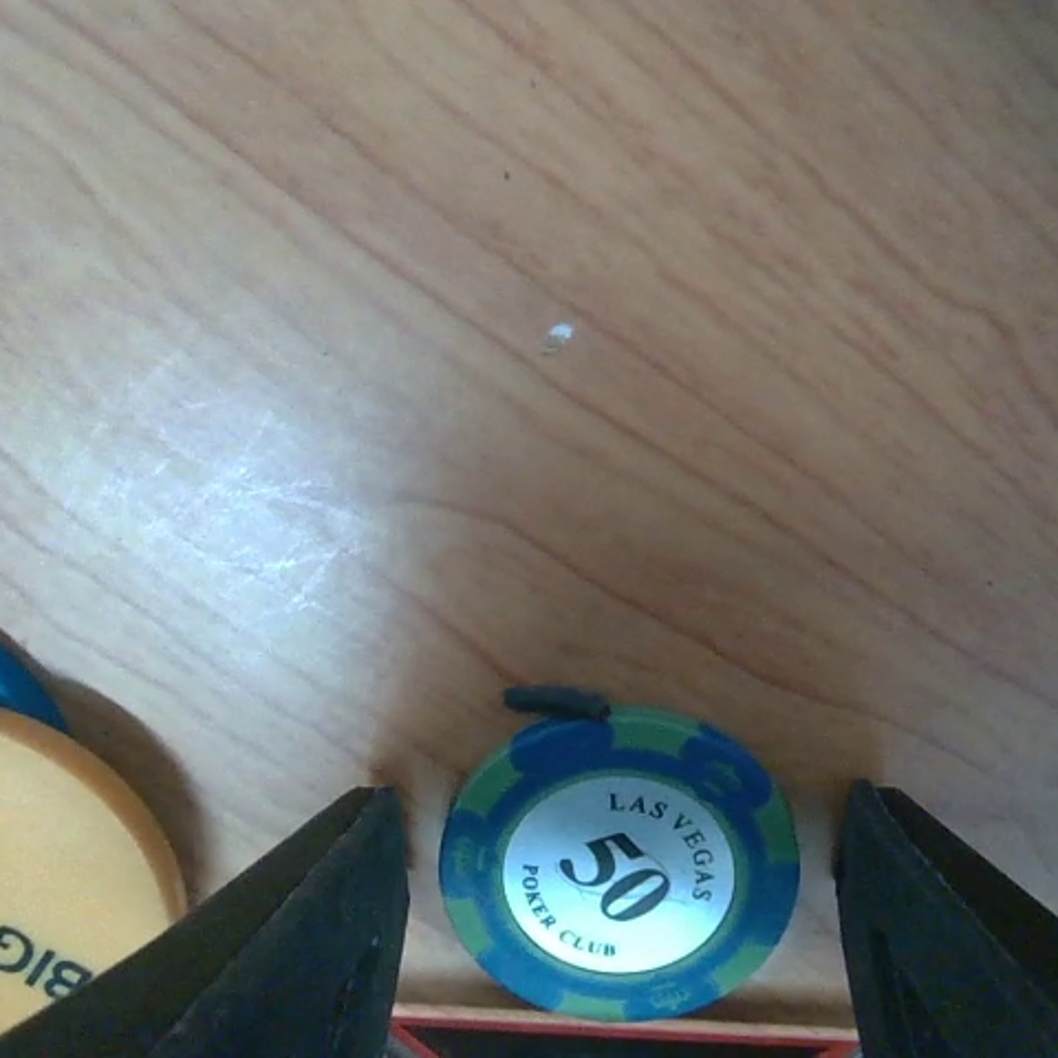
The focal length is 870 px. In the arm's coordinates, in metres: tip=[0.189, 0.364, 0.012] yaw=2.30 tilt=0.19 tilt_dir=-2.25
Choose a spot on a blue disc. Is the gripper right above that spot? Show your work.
Blue disc: at (622, 860)
Where the gripper would land: (621, 833)
Error right in the image: about 0.001 m
Error up in the image: about -0.002 m
Image right, in the arm's axes = (cos(yaw), sin(yaw)) = (cos(2.30), sin(2.30)) = (-0.666, 0.746)
Image up, in the arm's axes = (-sin(yaw), cos(yaw)) = (-0.746, -0.666)
Move = error right * image right + error up * image up = 0.001 * (-0.666, 0.746) + (-0.002) * (-0.746, -0.666) = (0.001, 0.002) m
New position = tip + move = (0.189, 0.364) + (0.001, 0.002) = (0.190, 0.366) m
Distance to move = sqrt(0.001^2 + 0.002^2) = 0.002 m
Lined up (within 0.02 m)? 0.002 < 0.02, so yes
